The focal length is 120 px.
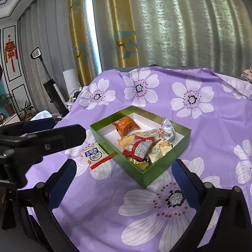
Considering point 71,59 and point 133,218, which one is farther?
point 71,59

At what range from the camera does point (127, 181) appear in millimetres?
280

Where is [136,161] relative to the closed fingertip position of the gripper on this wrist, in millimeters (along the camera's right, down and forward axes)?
(24, 46, 146)

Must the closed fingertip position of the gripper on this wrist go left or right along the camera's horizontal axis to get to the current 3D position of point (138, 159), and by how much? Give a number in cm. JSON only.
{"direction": "right", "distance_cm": 3.0}

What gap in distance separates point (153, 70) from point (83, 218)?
701mm

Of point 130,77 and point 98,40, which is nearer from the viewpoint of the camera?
point 130,77

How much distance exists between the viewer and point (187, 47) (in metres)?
0.730

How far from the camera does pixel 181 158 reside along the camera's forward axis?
1.019 ft

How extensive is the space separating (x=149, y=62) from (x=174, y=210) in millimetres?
1047

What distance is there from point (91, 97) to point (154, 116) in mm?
505

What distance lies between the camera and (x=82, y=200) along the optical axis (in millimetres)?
238

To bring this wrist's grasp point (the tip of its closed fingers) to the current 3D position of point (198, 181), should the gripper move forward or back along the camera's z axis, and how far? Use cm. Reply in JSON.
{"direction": "back", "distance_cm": 5.8}

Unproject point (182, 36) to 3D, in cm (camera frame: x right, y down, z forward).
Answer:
(45.9, -72.3, 67.8)

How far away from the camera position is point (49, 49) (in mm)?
1133

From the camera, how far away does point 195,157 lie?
296mm

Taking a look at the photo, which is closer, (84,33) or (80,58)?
(84,33)

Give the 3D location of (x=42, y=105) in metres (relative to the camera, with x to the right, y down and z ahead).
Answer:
(-1.574, -0.396, 1.824)

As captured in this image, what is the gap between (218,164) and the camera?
0.831ft

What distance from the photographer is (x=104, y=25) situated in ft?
2.718

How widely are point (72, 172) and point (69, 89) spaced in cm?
129.8

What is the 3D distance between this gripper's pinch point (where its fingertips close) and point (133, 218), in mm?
168

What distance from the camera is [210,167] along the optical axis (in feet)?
0.842

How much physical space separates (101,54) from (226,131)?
1.164 metres

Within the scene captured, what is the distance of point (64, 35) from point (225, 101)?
66.48 inches

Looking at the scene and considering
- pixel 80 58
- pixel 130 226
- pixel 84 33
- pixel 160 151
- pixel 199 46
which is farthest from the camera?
pixel 80 58

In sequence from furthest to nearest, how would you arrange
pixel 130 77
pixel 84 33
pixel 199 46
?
pixel 84 33 > pixel 199 46 > pixel 130 77

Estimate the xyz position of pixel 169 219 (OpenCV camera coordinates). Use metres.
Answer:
(0.090, 0.191, 0.175)
